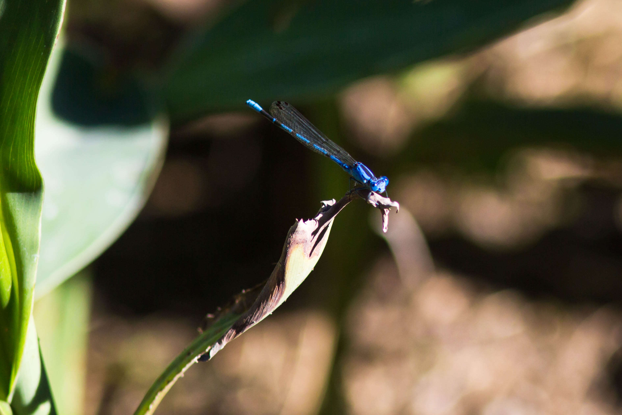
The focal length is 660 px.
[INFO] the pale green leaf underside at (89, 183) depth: 0.176 m
